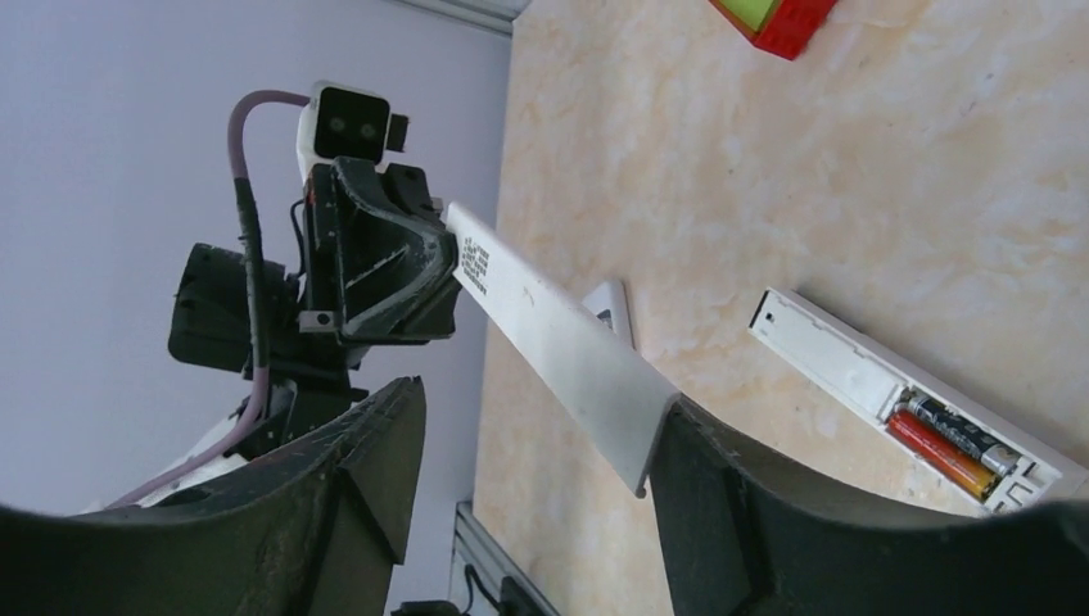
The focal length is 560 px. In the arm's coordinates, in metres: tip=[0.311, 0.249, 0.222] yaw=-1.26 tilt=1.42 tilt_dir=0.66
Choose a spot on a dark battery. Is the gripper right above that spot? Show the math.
Dark battery: pixel (977, 443)
Where the gripper would land: (572, 391)
Gap right in the picture ≈ 0.011 m
Gap up in the picture ≈ -0.009 m
Picture right, in the arm's axes = (cos(yaw), sin(yaw)) = (cos(-1.26), sin(-1.26)) = (0.306, -0.952)
Picture up, in the arm's axes = (-sin(yaw), cos(yaw)) = (0.952, 0.306)
Move = gap right × picture right + gap up × picture up = 0.011 × (0.306, -0.952) + (-0.009) × (0.952, 0.306) = (-0.005, -0.013) m
Goal = tip + move = (0.311, 0.249) + (-0.005, -0.013) = (0.306, 0.236) m
Length of the move = √((-0.005)² + (-0.013)²) = 0.014 m
Lined up (within 0.02 m)? 0.014 < 0.02, so yes
